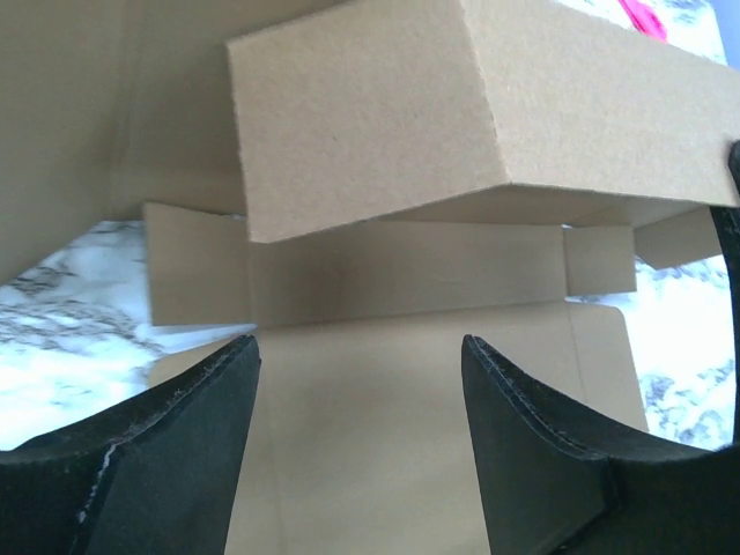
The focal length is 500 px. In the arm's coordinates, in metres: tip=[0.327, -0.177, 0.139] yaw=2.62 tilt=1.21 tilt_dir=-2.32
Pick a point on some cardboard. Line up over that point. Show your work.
Cardboard: at (444, 110)
Going straight down, the gripper lands at: (237, 378)
Offset right in the image ~ -0.010 m (measured parallel to the ground, though from here the point appears right of the landing spot)
Offset up in the image ~ 0.045 m
Image right, in the arm's axes = (cos(yaw), sin(yaw)) = (cos(2.62), sin(2.62)) = (-0.867, 0.498)
Image up, in the arm's axes = (-sin(yaw), cos(yaw)) = (-0.498, -0.867)
Move = offset right * image right + offset up * image up = -0.010 * (-0.867, 0.498) + 0.045 * (-0.498, -0.867) = (-0.014, -0.044) m
Goal = tip + move = (0.327, -0.177) + (-0.014, -0.044) = (0.313, -0.221) m
Length of the move = sqrt((-0.014)**2 + (-0.044)**2) = 0.046 m
Lined up before the move (within 0.02 m)? 0.046 >= 0.02, so no
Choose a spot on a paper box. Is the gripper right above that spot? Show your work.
Paper box: at (359, 480)
Going straight down, the gripper lands at: (237, 378)
Offset right in the image ~ 0.071 m
Offset up in the image ~ -0.051 m
Image right, in the arm's axes = (cos(yaw), sin(yaw)) = (cos(2.62), sin(2.62)) = (-0.867, 0.498)
Image up, in the arm's axes = (-sin(yaw), cos(yaw)) = (-0.498, -0.867)
Move = offset right * image right + offset up * image up = 0.071 * (-0.867, 0.498) + (-0.051) * (-0.498, -0.867) = (-0.036, 0.080) m
Goal = tip + move = (0.327, -0.177) + (-0.036, 0.080) = (0.291, -0.097) m
Length of the move = sqrt((-0.036)**2 + 0.080**2) = 0.088 m
Lined up (within 0.02 m)? 0.088 >= 0.02, so no
